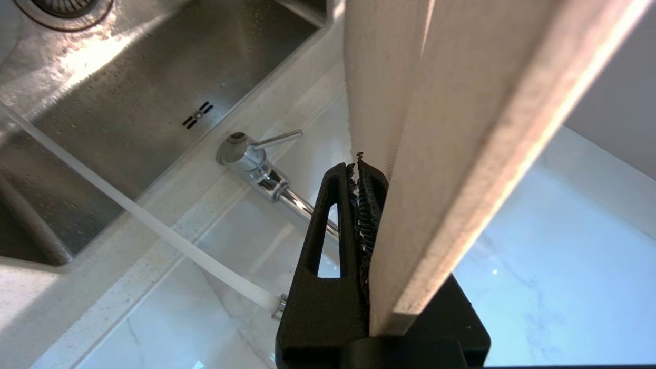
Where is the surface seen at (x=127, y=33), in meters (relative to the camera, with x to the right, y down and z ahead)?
(-0.298, -0.224, 0.503)

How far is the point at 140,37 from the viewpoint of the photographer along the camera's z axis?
51.9 centimetres

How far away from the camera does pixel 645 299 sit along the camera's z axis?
21.37 inches

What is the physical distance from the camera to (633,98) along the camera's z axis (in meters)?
0.539

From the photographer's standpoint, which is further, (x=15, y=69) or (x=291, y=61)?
(x=291, y=61)

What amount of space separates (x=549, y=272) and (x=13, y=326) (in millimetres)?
749

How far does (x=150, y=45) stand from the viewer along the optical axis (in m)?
0.521

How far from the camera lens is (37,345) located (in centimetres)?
44.6

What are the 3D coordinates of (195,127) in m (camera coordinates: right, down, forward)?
(-0.194, -0.082, 0.495)

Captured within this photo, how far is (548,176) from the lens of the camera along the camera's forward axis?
0.627 metres

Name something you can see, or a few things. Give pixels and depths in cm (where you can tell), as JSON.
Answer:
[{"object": "faucet", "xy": [262, 170], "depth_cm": 50.1}, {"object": "thin stream", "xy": [120, 201]}]

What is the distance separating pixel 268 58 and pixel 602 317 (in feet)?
2.180

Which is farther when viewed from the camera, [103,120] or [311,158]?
[311,158]

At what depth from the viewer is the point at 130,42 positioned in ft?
1.679

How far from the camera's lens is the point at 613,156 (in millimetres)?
637

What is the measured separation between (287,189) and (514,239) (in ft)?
1.290

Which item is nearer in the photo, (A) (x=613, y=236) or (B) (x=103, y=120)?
(B) (x=103, y=120)

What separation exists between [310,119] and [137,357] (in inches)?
18.25
